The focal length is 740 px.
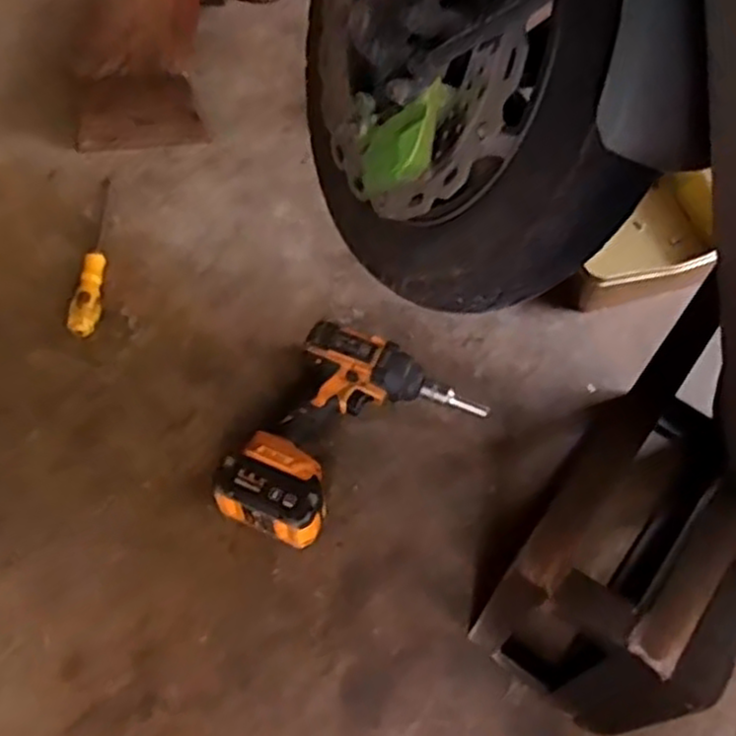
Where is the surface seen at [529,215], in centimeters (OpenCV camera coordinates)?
(10.2, -9.5, 47.3)

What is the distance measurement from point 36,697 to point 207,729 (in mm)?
171

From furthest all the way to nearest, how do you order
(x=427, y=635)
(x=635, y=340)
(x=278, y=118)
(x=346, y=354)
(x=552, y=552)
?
(x=278, y=118)
(x=635, y=340)
(x=346, y=354)
(x=427, y=635)
(x=552, y=552)

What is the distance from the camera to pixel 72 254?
38.13 inches

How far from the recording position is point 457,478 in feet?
2.644

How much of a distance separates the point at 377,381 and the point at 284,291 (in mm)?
203

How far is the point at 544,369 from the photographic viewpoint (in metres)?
0.862

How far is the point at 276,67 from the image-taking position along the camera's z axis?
118.7cm

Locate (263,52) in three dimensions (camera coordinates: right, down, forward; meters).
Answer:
(-0.164, -0.496, 1.203)

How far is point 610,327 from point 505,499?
262 mm

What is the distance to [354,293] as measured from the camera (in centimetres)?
92.9

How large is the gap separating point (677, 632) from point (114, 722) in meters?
0.520

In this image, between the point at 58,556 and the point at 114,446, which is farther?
the point at 114,446

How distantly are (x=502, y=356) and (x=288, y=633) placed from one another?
0.399 metres

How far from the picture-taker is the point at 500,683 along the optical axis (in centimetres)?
69.4

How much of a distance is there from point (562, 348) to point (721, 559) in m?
0.398

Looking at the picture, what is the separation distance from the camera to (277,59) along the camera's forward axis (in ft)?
3.921

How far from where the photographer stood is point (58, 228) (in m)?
0.981

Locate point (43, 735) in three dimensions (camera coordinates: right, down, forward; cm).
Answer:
(-30.7, 34.9, 68.8)

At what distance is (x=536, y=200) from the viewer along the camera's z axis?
47.1 centimetres

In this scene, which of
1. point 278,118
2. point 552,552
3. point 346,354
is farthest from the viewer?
point 278,118

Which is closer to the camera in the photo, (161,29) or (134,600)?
(134,600)

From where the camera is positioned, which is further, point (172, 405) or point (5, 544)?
point (172, 405)
